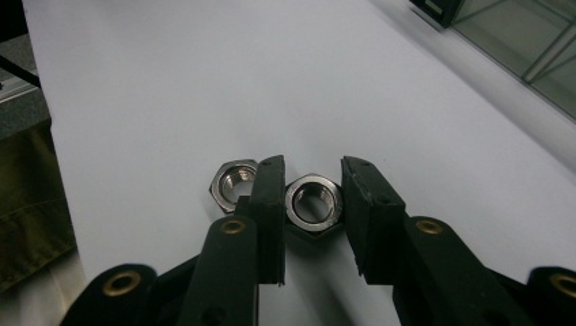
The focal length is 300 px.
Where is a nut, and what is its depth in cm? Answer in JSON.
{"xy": [237, 171], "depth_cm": 10.2}
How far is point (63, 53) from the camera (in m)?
0.164
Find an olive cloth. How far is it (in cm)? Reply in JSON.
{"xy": [37, 234], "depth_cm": 15.1}
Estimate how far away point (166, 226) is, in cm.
11.5
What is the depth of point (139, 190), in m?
0.123
